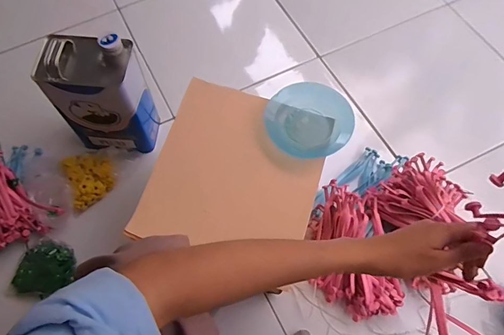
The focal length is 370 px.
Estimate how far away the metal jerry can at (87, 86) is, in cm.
73.5
